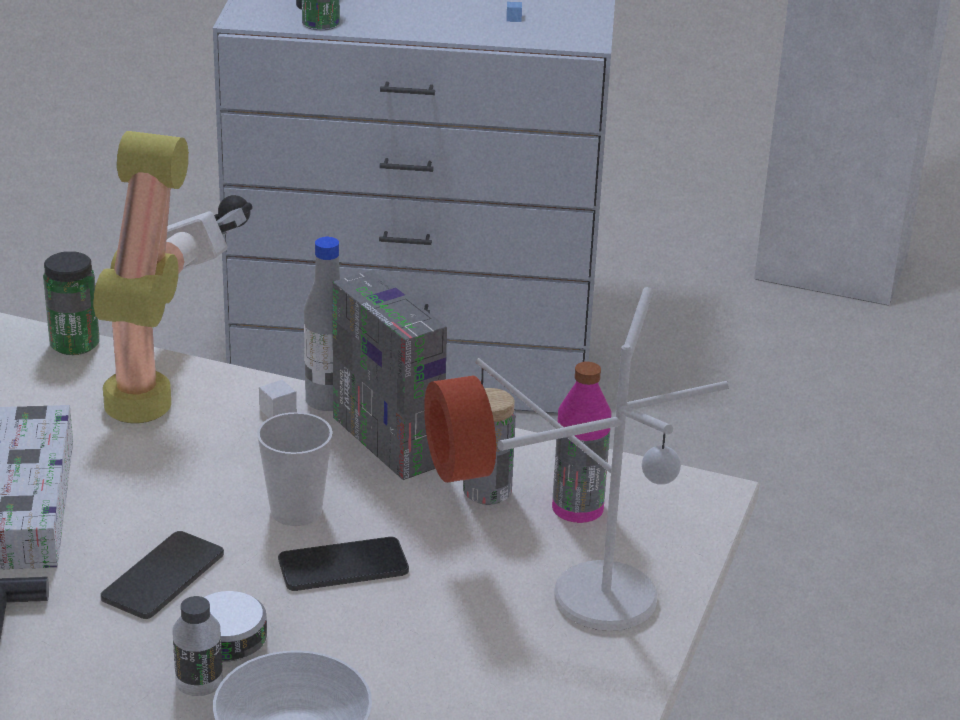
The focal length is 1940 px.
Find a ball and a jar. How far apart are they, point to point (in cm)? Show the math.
Ball: at (661, 465), depth ≈ 195.5 cm
Jar: at (70, 303), depth ≈ 255.5 cm
Gap in the image plane ≈ 74.5 cm
Depth gap = 255.5 - 195.5 = 60.0 cm
Total distance = sqrt(gap in the image plane^2 + depth gap^2) = sqrt(74.5^2 + 60.0^2) = 95.7 cm
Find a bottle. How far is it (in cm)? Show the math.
Position in the image: (197, 648)
Opposite edges: (194, 596), (199, 695)
Span in the image = sqrt((199 - 194)^2 + (695 - 596)^2) = 99 px
Actual span ≈ 10.9 cm
Distance = focal length * actual span / span in the image = 1940 * 10.9 / 99 = 213.6 cm
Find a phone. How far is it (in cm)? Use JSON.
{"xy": [162, 574], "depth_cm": 219.1}
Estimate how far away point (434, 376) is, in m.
2.328
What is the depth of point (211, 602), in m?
2.109
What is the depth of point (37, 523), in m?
2.187
